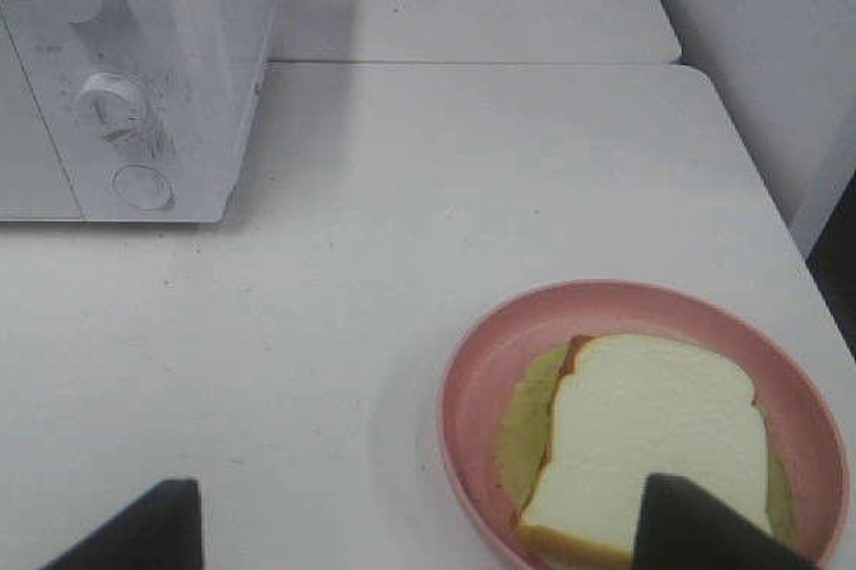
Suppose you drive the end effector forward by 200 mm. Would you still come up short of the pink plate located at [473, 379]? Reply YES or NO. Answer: YES.
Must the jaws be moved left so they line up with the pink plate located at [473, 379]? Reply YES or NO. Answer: NO.
